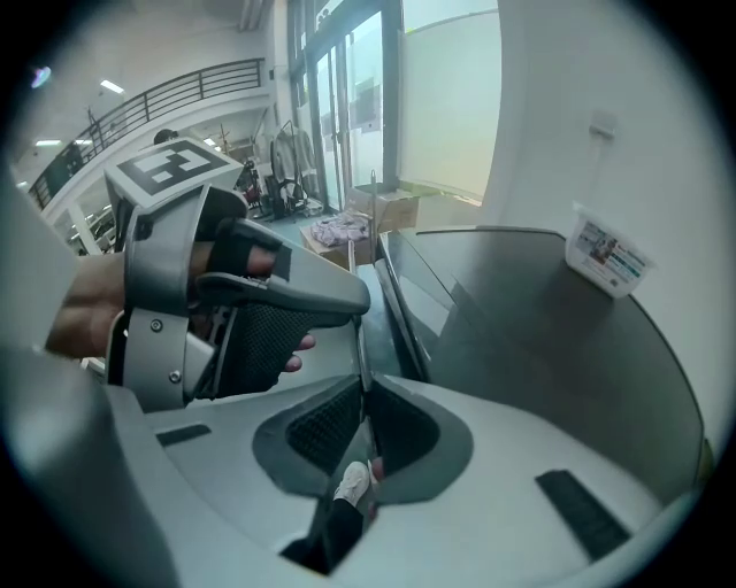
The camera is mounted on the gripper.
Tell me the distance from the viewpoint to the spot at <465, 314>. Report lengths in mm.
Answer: 134 millimetres
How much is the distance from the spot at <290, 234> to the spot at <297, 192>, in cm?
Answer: 80.2 centimetres
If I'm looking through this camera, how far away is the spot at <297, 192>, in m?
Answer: 2.404 metres
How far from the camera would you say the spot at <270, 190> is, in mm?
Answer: 2765 millimetres
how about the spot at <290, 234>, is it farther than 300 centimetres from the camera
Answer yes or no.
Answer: No
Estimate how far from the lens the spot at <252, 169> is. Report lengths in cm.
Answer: 280.2 centimetres
